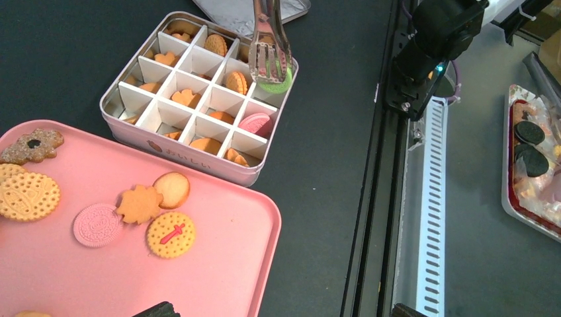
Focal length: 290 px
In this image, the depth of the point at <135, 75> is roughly 13.2 inches.
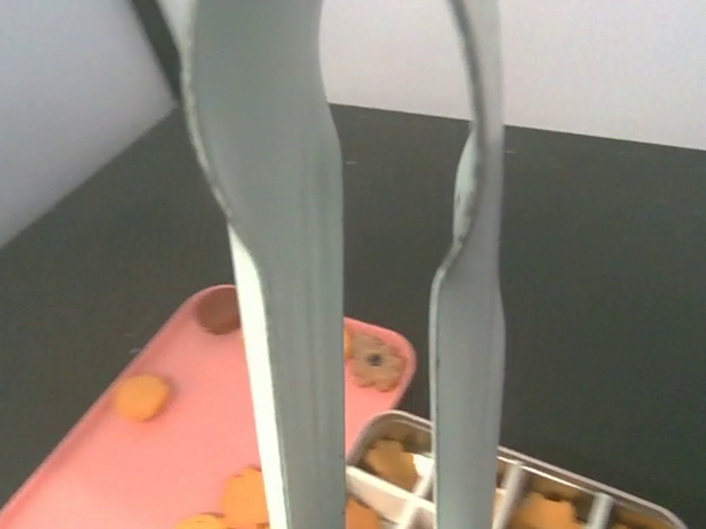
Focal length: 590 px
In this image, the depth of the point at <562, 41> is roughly 22.4 inches.
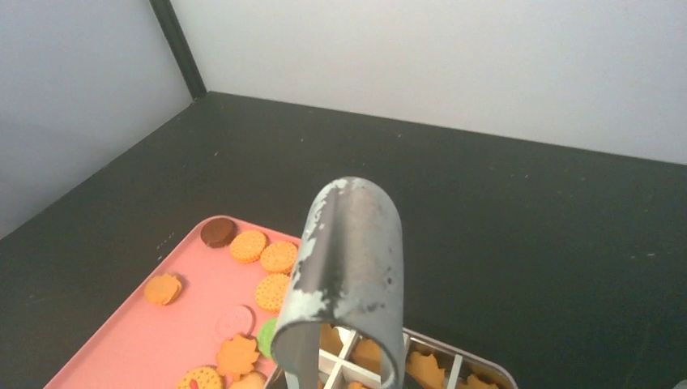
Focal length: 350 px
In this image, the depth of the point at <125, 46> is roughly 27.0 inches.
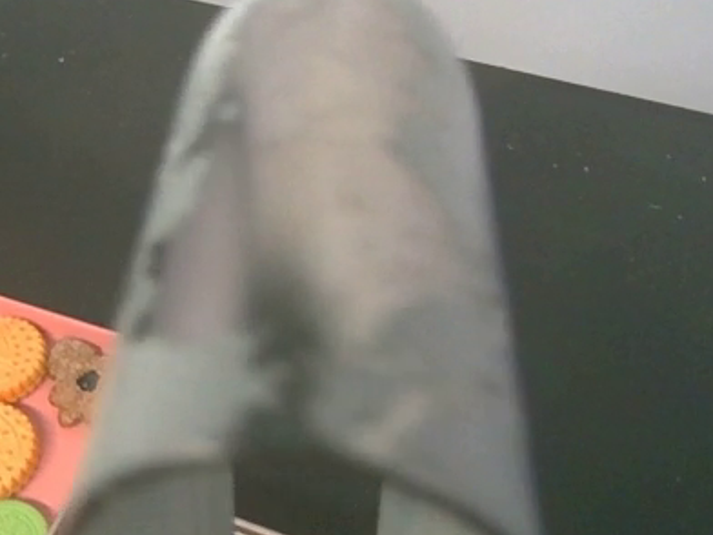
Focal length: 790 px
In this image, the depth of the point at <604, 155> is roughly 20.1 inches.
